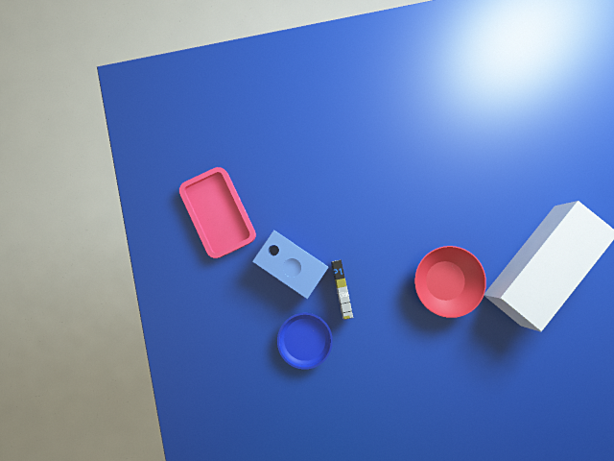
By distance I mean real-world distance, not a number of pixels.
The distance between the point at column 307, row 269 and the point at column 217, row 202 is 14.1 centimeters.
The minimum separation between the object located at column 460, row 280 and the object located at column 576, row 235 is 0.9 centimeters.
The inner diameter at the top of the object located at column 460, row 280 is 8.1 centimeters.
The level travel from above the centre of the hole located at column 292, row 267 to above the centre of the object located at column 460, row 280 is 18.7 centimeters.
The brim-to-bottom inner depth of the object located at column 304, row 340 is 0.9 centimeters.
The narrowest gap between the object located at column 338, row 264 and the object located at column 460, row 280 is 7.9 centimeters.
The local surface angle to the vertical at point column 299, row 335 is 90°.
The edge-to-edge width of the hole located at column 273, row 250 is 1.3 centimeters.
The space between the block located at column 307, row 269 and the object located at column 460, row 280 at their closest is 10.3 centimeters.
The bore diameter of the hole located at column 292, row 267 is 2.2 centimeters.
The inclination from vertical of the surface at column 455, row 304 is 48°.
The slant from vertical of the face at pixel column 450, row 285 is 90°.
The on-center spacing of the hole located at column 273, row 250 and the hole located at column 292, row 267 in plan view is 3.0 centimeters.
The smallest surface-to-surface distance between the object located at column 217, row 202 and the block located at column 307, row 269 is 1.6 centimeters.
